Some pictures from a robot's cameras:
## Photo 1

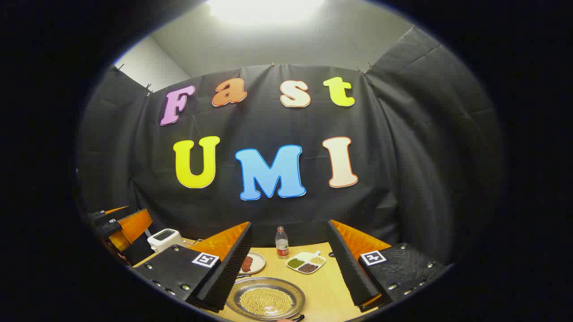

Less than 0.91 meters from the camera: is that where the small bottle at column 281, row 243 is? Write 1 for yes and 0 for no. 1
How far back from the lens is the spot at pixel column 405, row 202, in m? approximately 0.563 meters
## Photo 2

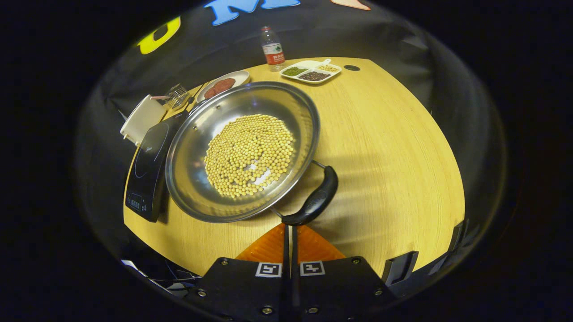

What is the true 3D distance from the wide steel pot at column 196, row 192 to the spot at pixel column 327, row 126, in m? approximately 0.268 meters
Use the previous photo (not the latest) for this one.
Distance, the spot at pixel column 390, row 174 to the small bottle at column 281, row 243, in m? approximately 0.734 meters
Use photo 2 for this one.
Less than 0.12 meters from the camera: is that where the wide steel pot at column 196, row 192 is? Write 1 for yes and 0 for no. 0
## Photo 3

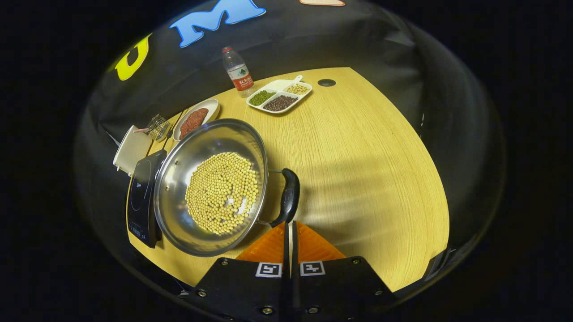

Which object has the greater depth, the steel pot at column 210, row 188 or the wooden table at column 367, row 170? the steel pot
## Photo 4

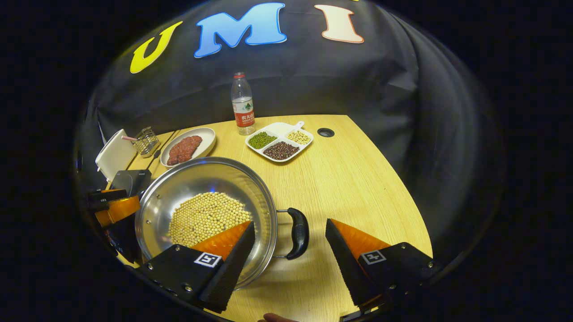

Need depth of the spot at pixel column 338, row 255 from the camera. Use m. approximately 0.095 meters
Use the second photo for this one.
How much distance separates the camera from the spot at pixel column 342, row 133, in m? approximately 0.239 meters
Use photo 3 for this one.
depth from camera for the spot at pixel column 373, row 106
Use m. approximately 0.277 meters
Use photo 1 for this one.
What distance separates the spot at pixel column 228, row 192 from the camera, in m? approximately 0.708 meters
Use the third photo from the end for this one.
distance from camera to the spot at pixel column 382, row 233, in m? approximately 0.149 meters
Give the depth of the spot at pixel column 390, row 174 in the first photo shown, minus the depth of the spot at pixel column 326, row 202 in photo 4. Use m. 0.432 meters
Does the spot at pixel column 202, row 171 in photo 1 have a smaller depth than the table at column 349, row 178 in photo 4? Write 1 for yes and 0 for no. 0
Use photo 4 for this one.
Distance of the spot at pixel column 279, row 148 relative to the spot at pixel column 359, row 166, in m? approximately 0.204 meters
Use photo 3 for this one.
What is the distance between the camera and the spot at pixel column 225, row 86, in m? approximately 0.479 meters
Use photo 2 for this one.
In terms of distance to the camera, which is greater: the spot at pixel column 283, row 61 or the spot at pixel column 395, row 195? the spot at pixel column 283, row 61
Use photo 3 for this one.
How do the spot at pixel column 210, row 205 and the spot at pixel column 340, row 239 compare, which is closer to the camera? the spot at pixel column 340, row 239
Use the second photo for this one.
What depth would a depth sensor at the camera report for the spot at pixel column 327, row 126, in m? approximately 0.253 meters
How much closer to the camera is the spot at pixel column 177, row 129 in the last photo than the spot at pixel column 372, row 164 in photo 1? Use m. 0.227 meters
